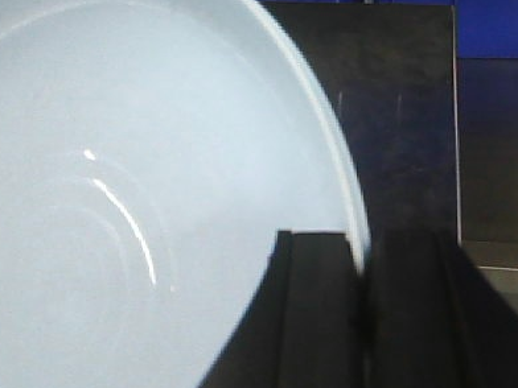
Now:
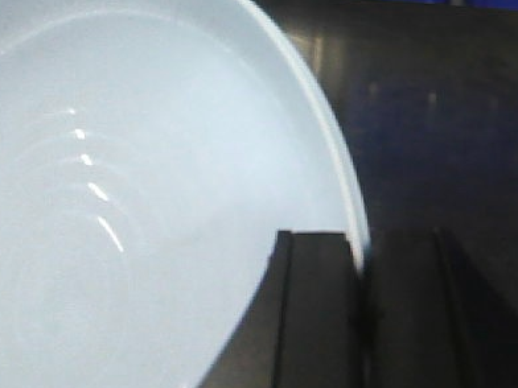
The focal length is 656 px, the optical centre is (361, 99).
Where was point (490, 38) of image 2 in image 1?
[373, 34]
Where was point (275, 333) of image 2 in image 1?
on the gripper
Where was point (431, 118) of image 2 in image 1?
hidden
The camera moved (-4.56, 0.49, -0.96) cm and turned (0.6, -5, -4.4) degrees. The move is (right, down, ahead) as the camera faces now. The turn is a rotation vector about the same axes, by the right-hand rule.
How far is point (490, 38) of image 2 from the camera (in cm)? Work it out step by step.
Match in image 1: (373, 34)
Lens distortion: small
Corrected for the turn = (373, 34) rotated by (-0.6, 5, 4.4) degrees = (435, 44)
Disparity in x = 435 - 490 = -55 px
Pixels from centre = 435 - 361 = 74 px
Depth = (focal length * move right - pixels from centre * move ahead) / disparity = (656 * (-4.56) - 74 * (-0.96)) / (-55) = (-2991.36 - (-71.04)) / (-55) = -2920.32 / (-55) = 53.1 cm
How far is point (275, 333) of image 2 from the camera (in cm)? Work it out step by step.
Match in image 1: it moves with the camera, so can't triangulate
Depth ~ 8.8 cm
